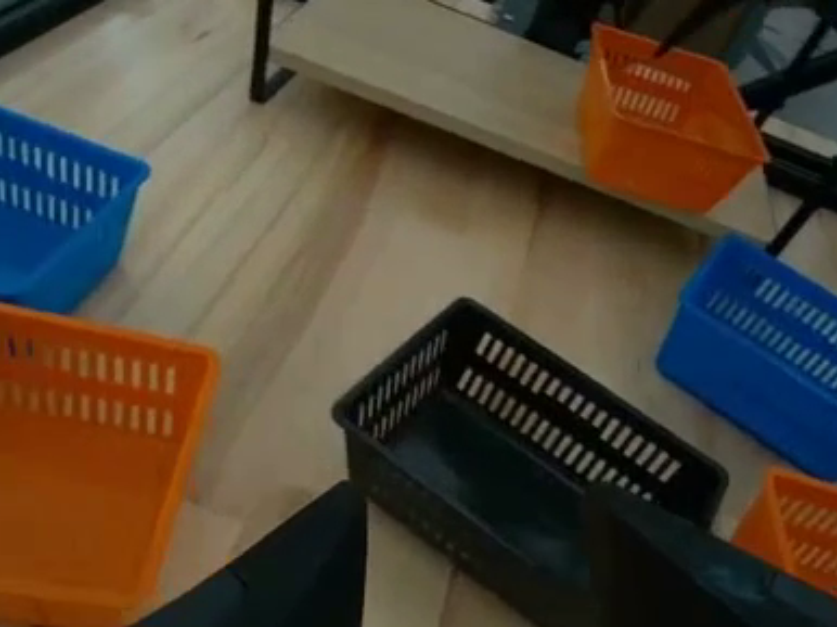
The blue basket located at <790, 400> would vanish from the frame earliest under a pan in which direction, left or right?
left

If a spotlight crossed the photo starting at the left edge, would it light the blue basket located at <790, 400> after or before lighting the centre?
after

